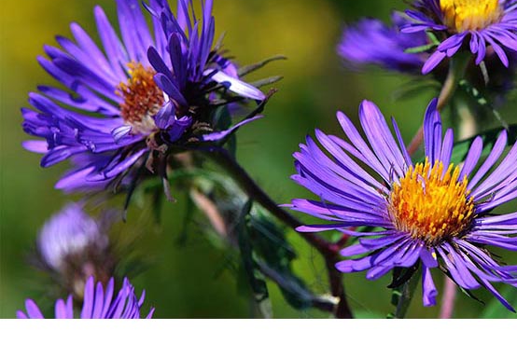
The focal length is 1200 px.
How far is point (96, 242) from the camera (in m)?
0.232
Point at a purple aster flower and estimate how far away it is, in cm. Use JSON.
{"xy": [428, 202], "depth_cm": 16.5}
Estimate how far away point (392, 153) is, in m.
0.170
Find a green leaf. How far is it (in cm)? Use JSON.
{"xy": [512, 137], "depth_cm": 17.8}
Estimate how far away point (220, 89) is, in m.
0.173
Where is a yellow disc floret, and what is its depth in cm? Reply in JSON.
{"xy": [431, 202], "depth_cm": 16.5}
